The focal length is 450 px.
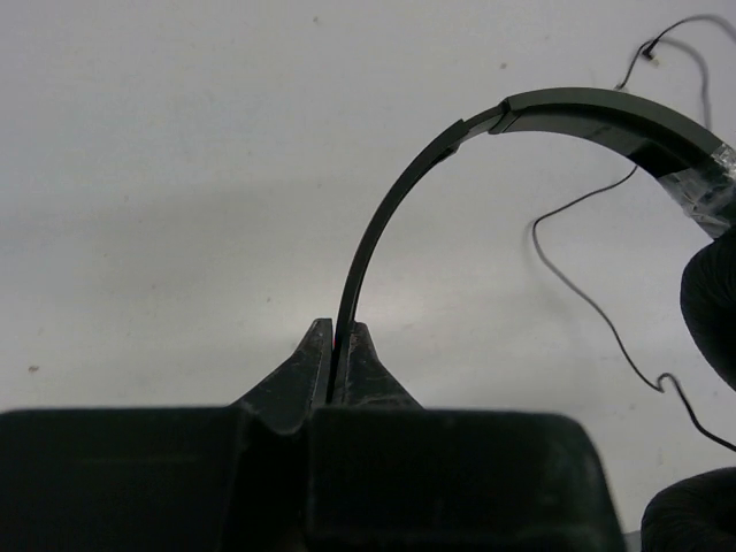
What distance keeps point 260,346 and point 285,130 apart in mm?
200

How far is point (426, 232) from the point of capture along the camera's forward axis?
1.394ft

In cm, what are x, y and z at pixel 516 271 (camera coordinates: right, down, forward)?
(15.2, -0.8, 43.4)

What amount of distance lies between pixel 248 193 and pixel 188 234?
0.208ft

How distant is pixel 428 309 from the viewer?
41.1 cm

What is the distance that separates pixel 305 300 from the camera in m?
0.392

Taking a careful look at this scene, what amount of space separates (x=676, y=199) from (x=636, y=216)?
0.383 metres

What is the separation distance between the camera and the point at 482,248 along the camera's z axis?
0.433 meters

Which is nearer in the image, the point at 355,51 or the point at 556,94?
the point at 556,94

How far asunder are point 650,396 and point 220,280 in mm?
419

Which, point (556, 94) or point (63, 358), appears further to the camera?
point (63, 358)

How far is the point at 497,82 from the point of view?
474 millimetres

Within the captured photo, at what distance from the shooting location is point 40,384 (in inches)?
13.50

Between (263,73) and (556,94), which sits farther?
(263,73)

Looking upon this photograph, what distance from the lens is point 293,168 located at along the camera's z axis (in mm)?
414

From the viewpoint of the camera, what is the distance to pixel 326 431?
38mm

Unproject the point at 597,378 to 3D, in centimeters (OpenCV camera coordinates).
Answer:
(22.7, 9.4, 42.7)

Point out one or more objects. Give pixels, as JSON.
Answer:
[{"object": "thin headband", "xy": [380, 219]}]
